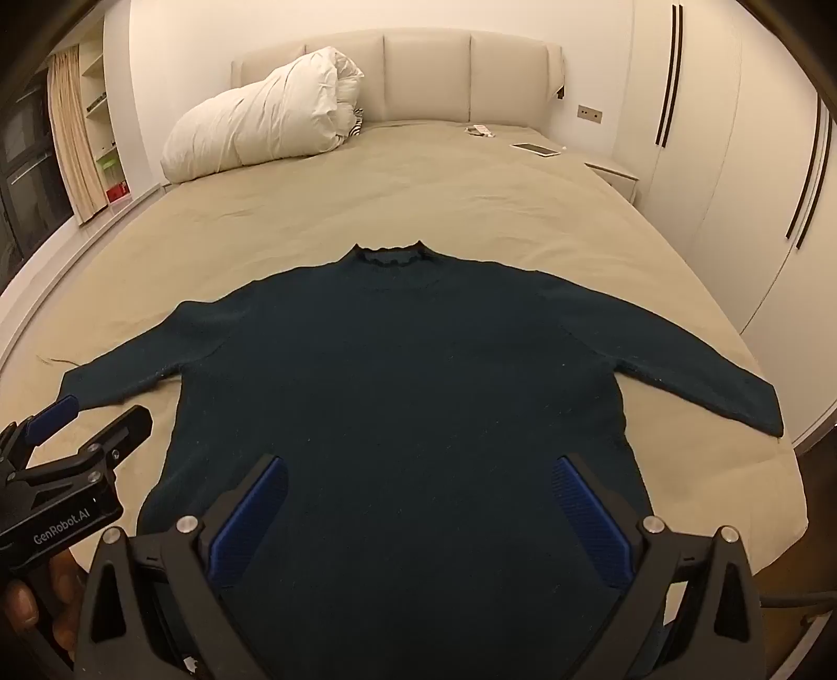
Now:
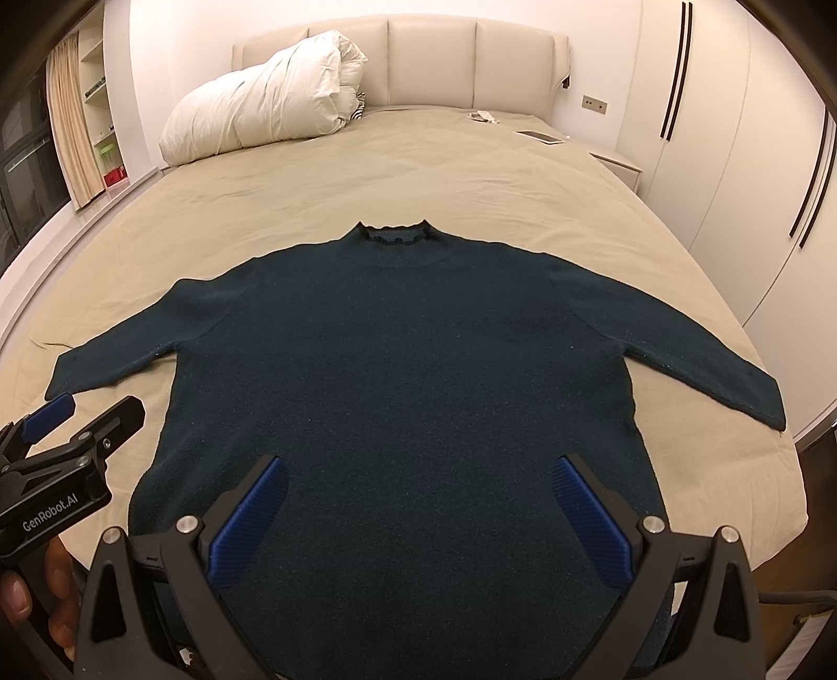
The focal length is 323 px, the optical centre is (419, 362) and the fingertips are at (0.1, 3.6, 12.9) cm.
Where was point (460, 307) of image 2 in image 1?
[454, 330]
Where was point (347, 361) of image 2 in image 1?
[347, 384]
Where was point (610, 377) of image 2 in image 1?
[600, 394]
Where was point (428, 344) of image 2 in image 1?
[424, 366]
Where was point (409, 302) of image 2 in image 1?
[405, 325]
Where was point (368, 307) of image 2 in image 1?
[366, 331]
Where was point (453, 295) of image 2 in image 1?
[447, 317]
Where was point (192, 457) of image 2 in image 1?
[197, 476]
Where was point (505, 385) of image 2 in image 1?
[497, 406]
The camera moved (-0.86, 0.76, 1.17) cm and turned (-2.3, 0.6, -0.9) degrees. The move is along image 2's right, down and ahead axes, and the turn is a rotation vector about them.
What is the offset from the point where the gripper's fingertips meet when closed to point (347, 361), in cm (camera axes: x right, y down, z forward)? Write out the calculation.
Match in image 1: (347, 384)
Lens distortion: small
Corrected for the turn = (347, 384) rotated by (2.3, -0.6, 0.9) degrees = (343, 370)
Parallax in y = 370 - 361 = 9 px, too small to triangulate
Depth by eye ~ 28.3 cm
Right of the camera = (x - centre x) * depth / focal length = (347 - 419) * 28.3 / 323 = -6.3 cm
Down from the camera = (y - centre y) * depth / focal length = (361 - 362) * 28.3 / 323 = -0.1 cm
From the fingertips = (right, down, depth) - fingertips = (-6.3, -0.1, 28.3) - (0.1, 3.6, 12.9) = (-6.4, -3.7, 15.4) cm
Would closing now pinch that exact spot? no
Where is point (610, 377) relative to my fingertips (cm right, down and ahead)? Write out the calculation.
Match in image 1: (600, 394)
Lens distortion: too large to triangulate
Depth by eye ~ 27.5 cm
Right of the camera ~ 18.6 cm
Down from the camera ~ 1.5 cm
From the fingertips = (right, down, depth) - fingertips = (18.6, 1.5, 27.5) - (0.1, 3.6, 12.9) = (18.5, -2.1, 14.6) cm
Would closing now pinch that exact spot? no
